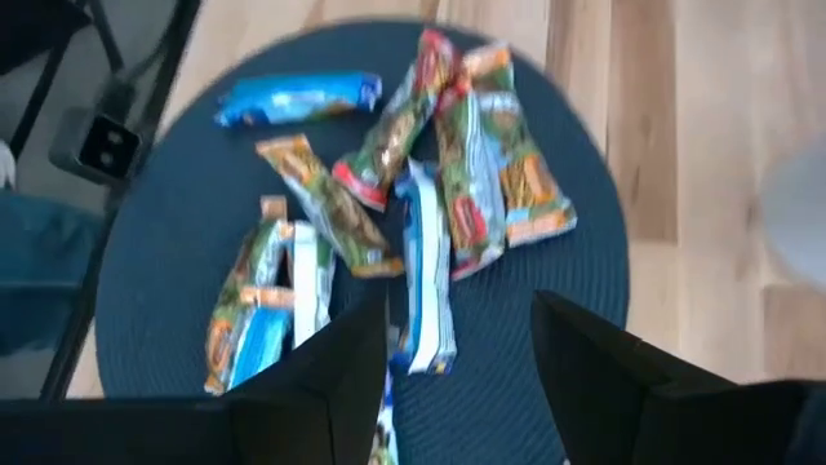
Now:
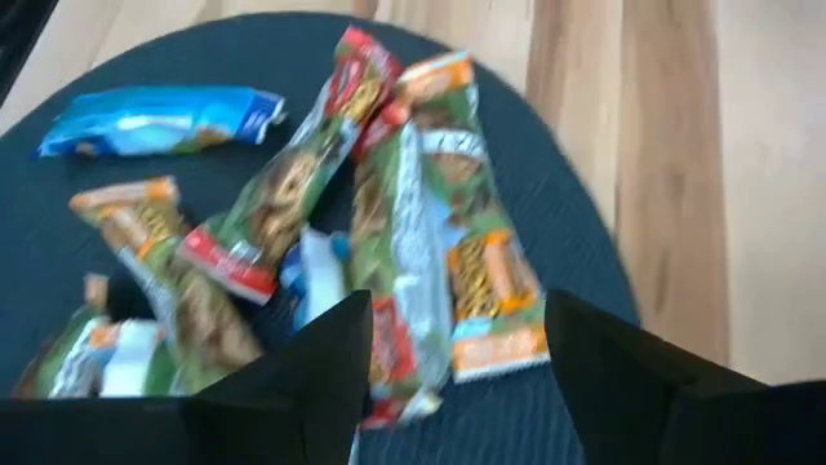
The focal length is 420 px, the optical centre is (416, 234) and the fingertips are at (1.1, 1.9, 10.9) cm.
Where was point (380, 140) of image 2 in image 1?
[452, 103]
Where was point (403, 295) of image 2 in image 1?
[475, 194]
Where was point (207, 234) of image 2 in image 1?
[346, 166]
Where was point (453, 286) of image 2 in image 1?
[504, 191]
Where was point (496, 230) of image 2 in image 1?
[530, 154]
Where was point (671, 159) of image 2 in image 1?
[643, 110]
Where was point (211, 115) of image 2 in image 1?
[335, 91]
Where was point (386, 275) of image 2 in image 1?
[464, 184]
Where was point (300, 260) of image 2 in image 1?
[409, 177]
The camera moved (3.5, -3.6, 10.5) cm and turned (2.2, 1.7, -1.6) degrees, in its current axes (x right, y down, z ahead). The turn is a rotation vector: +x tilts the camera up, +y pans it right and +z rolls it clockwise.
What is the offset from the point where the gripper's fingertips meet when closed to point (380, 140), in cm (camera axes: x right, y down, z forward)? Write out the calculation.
Same point in image 1: (452, 103)
Lens distortion: small
Corrected for the turn = (452, 103) rotated by (-2.2, -1.7, 1.6) degrees = (443, 122)
Disparity in x = 443 − 380 = 63 px
Pixels from centre = 443 − 416 = 27 px
Depth = (focal length × move right − pixels from centre × move ahead) ÷ disparity = (420 × 3.5 − 27 × 10.5) ÷ 63 = (1470 − 283.5) ÷ 63 = 1186.5 ÷ 63 = 18.8 cm
Right of the camera = (x − centre x) × depth ÷ focal length = (380 − 416) × 18.8 ÷ 420 = -1.6 cm
Down from the camera = (y − centre y) × depth ÷ focal length = (140 − 234) × 18.8 ÷ 420 = -4.2 cm
Offset = (right, down, depth) − fingertips = (-1.6, -4.2, 18.8) − (1.1, 1.9, 10.9) = (-2.7, -6.1, 7.9) cm
If I closed now, would that point be between the fingertips? no
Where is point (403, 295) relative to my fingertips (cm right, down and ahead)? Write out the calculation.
Same point in image 1: (475, 194)
Lens distortion: small
Corrected for the turn = (475, 194) rotated by (-2.2, -1.7, 1.6) degrees = (463, 212)
Disparity in y = 212 − 295 = -83 px
Pixels from centre = 212 − 234 = -22 px
Depth = (focal length × move down − pixels from centre × move ahead) ÷ disparity = (420 × (-3.6) − (-22) × 10.5) ÷ (-83) = (-1512 − (-231)) ÷ (-83) = -1281 ÷ (-83) = 15.4 cm
Right of the camera = (x − centre x) × depth ÷ focal length = (403 − 416) × 15.4 ÷ 420 = -0.5 cm
Down from the camera = (y − centre y) × depth ÷ focal length = (295 − 234) × 15.4 ÷ 420 = 2.2 cm
Offset = (right, down, depth) − fingertips = (-0.5, 2.2, 15.4) − (1.1, 1.9, 10.9) = (-1.6, 0.3, 4.5) cm
If I closed now, would that point be between the fingertips? no
